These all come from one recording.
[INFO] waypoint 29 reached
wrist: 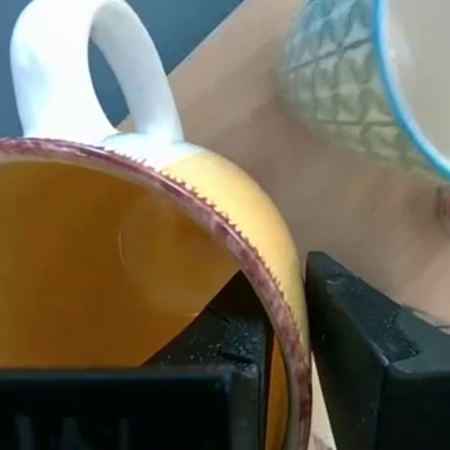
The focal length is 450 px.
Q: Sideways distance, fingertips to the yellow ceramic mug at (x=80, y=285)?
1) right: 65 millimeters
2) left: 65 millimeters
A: 2
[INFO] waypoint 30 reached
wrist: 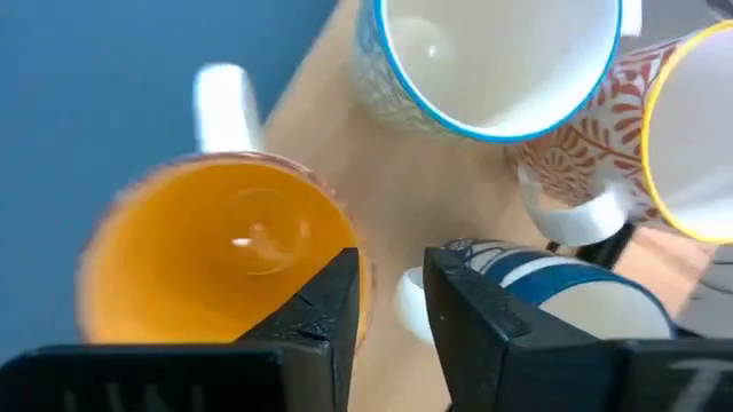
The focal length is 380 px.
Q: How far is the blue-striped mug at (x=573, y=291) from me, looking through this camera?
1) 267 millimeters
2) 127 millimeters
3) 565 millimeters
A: 2
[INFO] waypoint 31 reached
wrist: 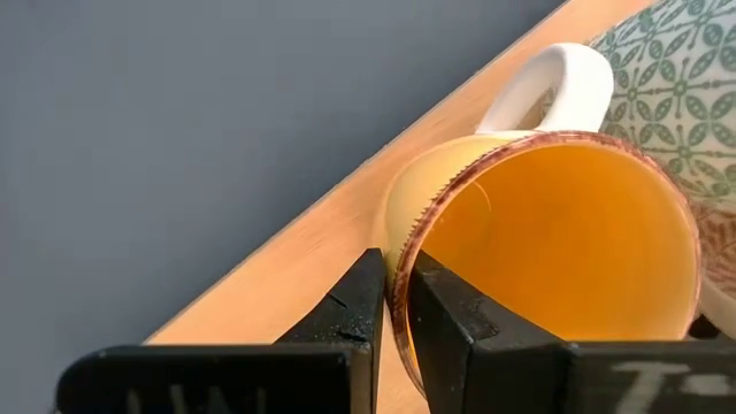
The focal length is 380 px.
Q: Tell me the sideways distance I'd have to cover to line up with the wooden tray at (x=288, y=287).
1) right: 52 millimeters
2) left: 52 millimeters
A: 2
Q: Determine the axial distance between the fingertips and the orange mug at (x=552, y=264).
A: 19 millimeters.
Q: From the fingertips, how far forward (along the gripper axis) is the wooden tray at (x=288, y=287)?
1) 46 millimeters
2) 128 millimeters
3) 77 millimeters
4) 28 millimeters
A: 3
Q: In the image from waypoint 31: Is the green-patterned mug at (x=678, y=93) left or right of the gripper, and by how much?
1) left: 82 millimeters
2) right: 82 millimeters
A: 2
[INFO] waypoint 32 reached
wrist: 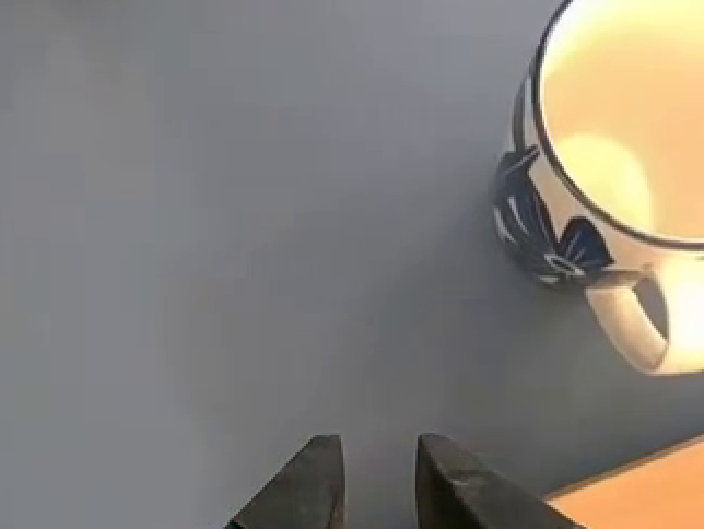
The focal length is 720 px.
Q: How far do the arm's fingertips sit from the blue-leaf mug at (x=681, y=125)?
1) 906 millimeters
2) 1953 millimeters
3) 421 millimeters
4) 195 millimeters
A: 4
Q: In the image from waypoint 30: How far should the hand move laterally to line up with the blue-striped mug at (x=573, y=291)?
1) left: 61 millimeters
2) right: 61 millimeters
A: 2
